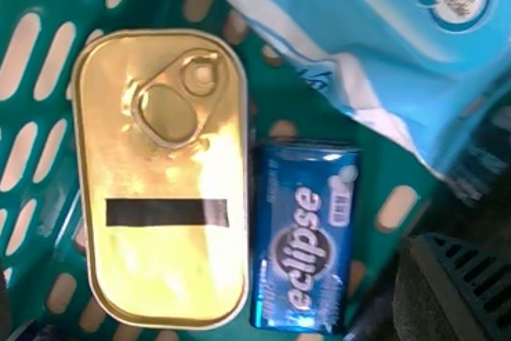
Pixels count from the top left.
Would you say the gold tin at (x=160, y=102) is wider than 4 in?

no

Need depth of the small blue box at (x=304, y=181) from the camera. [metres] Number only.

0.199

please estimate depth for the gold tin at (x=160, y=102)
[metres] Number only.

0.173

